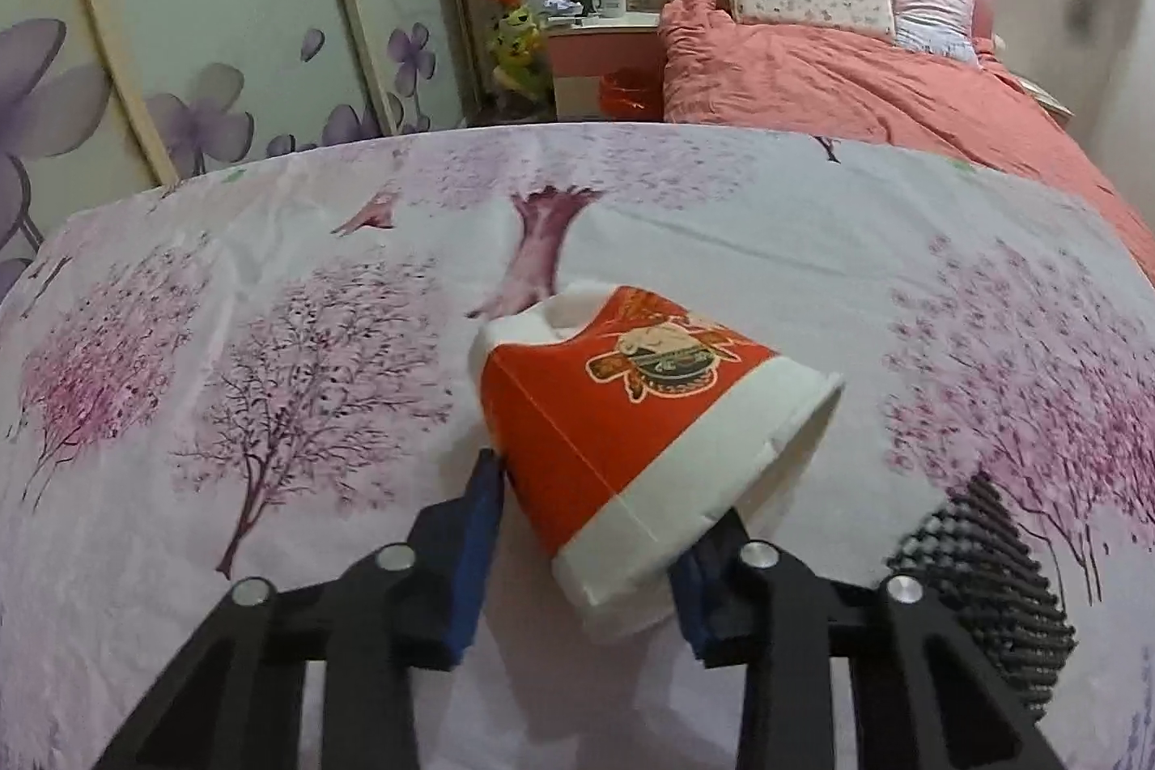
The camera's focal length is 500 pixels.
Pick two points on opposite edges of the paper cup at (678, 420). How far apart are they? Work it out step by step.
Physical size ≈ 6.8 cm
Edge pixels: (517, 498), (798, 363)
Apparent size = √((798 − 517)² + (498 − 363)²) = 312 px
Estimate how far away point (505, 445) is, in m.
0.115
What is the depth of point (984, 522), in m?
0.106
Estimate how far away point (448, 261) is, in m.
0.209
